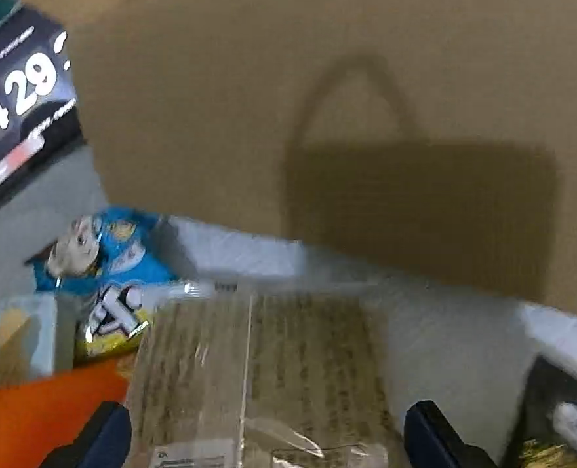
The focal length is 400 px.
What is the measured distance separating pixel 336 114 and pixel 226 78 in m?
0.044

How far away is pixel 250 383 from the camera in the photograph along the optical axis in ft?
0.369

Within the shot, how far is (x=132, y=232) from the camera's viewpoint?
0.207 metres

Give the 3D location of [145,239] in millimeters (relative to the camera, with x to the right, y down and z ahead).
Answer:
(-74, 1, 202)

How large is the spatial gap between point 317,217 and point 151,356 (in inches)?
3.24

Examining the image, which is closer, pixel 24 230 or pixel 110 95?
pixel 110 95

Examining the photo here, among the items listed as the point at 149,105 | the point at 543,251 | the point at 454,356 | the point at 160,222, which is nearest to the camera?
the point at 543,251

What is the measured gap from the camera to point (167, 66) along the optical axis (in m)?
0.153

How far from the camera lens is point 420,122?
120 millimetres

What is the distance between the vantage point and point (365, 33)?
0.112m

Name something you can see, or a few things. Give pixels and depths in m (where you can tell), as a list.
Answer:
- orange bag (37,422): 0.125 m
- clear-wrapped tan biscuit pack (266,442)

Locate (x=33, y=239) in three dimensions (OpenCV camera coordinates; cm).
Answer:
(-21.0, -0.3, 28.7)

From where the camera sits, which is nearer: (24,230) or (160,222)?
(160,222)

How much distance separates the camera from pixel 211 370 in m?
0.119

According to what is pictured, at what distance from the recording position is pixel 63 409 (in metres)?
0.133

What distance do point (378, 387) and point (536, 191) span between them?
8.0cm

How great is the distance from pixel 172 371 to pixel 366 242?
86 mm

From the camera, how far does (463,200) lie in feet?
0.412
